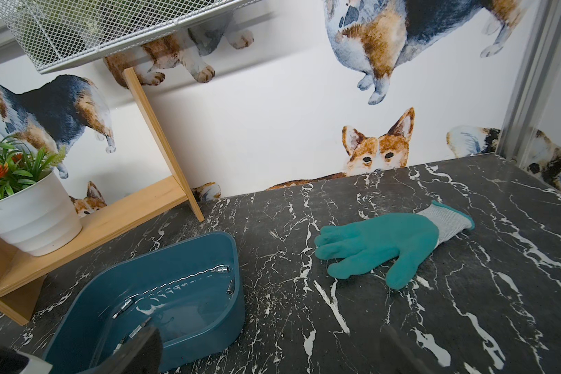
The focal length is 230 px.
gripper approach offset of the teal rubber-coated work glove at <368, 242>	8.8in
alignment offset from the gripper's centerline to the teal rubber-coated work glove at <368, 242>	5.7in to the right; 4.4in down
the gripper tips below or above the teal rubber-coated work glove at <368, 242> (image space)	below
